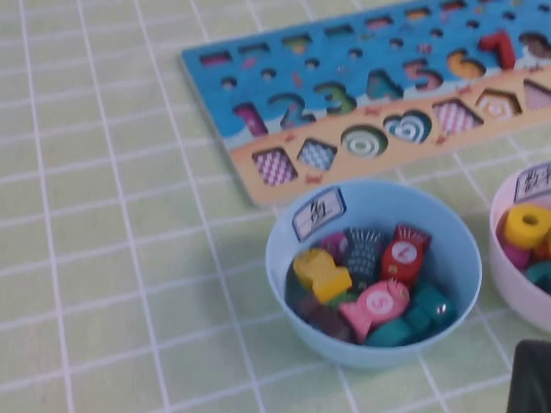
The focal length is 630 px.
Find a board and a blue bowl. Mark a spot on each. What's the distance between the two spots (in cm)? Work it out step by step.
Board: at (365, 93), depth ≈ 49.7 cm
Blue bowl: at (353, 203), depth ≈ 39.0 cm
Offset in the image plane ≈ 9.7 cm
Depth offset = 49.7 − 39.0 = 10.7 cm
Straight-line distance = √(offset in the image plane² + depth offset²) = √(9.7² + 10.7²) = 14.4 cm
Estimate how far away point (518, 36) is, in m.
0.55
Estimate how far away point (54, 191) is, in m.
0.43
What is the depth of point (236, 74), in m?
0.50
